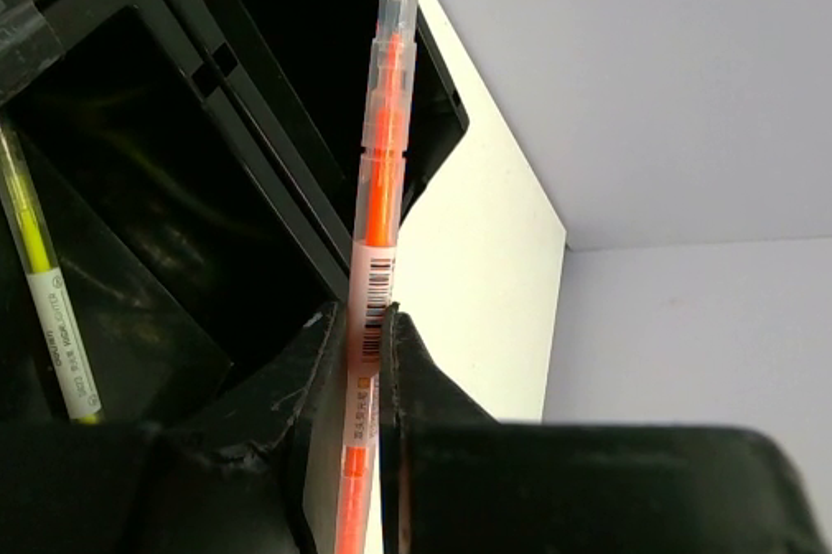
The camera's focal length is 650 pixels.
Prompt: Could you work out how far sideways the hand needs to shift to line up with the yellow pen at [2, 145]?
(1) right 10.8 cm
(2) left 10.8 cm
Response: (2)

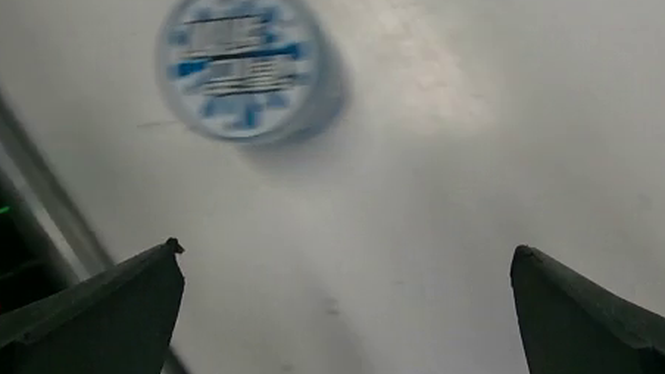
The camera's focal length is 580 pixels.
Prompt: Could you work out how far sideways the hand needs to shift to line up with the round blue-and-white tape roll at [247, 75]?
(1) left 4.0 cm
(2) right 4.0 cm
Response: (1)

